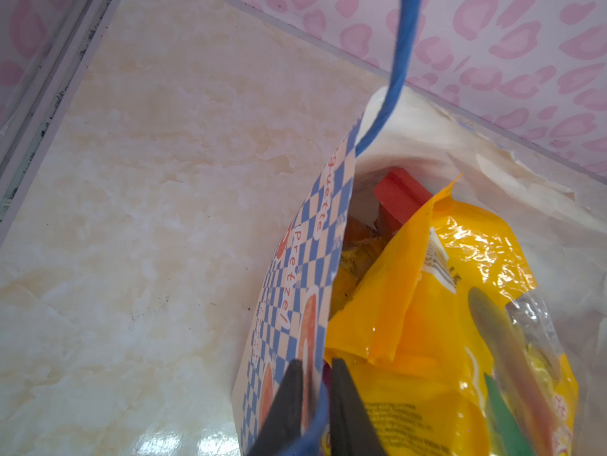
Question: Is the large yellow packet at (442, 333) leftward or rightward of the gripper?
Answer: right

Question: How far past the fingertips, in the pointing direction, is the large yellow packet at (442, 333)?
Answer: around 2.5 centimeters

